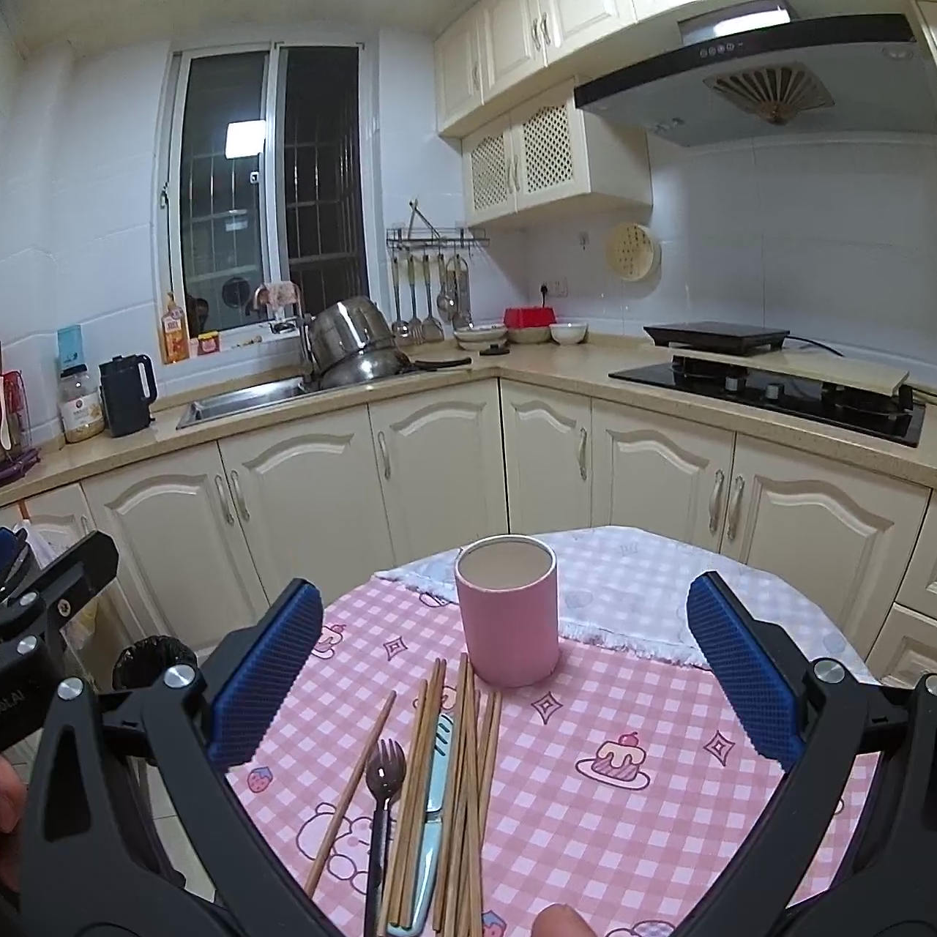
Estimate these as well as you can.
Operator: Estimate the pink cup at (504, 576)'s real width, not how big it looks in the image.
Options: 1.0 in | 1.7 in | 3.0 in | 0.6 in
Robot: 3.0 in
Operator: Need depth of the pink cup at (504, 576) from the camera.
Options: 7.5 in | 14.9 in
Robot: 14.9 in
